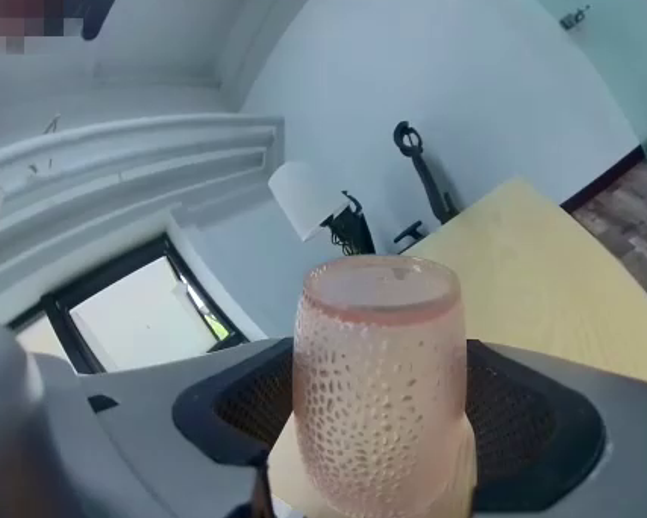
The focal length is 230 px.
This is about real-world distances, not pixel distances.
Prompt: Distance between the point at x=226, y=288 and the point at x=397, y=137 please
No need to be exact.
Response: About 4 feet.

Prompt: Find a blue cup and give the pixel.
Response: This photo doesn't show any blue cup.

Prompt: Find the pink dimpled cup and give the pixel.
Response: x=381, y=382

